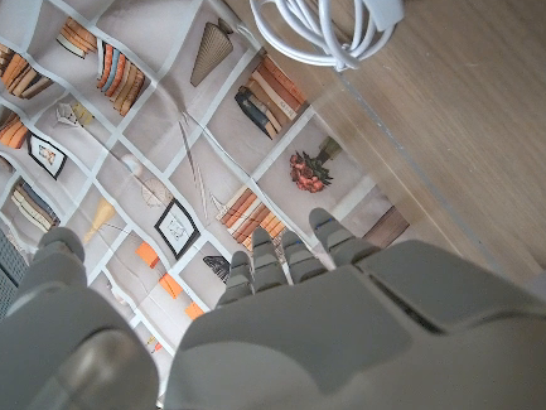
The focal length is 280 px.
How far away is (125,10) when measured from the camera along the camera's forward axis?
23.62 inches

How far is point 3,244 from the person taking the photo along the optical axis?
129.3 centimetres

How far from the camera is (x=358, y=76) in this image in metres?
0.303

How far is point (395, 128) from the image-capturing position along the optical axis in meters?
0.326

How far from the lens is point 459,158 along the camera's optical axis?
0.855ft

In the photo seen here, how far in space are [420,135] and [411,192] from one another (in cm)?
17.5

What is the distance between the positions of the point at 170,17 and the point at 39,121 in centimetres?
41.3

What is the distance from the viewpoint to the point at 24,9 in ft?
2.060

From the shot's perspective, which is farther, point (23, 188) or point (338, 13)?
point (23, 188)

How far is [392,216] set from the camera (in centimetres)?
63.1

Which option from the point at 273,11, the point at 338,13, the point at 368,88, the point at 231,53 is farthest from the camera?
the point at 231,53

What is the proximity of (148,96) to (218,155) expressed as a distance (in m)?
0.214

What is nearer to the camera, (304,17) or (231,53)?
(304,17)

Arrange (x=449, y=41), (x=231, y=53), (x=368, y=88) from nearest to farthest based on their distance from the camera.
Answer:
(x=449, y=41) < (x=368, y=88) < (x=231, y=53)

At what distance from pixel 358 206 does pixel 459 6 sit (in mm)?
493

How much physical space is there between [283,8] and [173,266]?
2.026 feet

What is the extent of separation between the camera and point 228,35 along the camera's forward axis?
58.6 cm

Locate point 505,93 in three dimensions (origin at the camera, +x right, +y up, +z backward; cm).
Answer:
(11.7, 5.2, -17.1)

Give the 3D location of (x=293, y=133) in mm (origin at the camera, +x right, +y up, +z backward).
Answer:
(38, 140, -618)

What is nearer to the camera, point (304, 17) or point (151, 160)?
point (304, 17)

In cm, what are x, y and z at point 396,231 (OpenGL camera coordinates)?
(24.9, -5.2, -63.5)

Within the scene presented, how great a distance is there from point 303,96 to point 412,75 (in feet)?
1.308

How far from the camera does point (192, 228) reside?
2.170 ft
